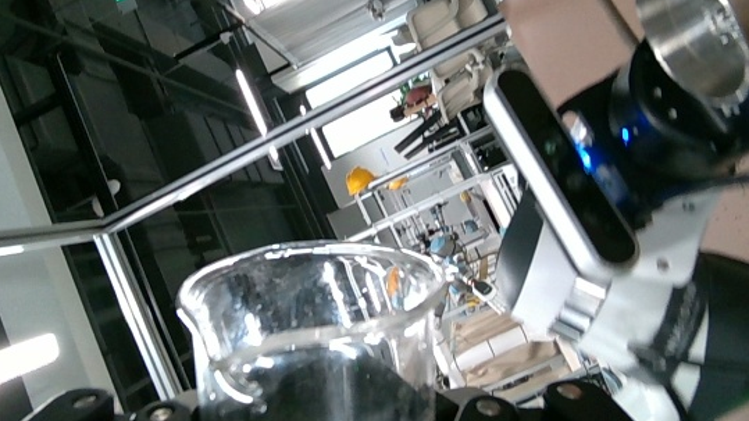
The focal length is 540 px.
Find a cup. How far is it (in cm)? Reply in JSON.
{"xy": [311, 332], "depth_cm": 9.6}
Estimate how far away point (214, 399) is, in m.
0.100
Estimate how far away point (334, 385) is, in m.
0.095
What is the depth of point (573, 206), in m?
0.207
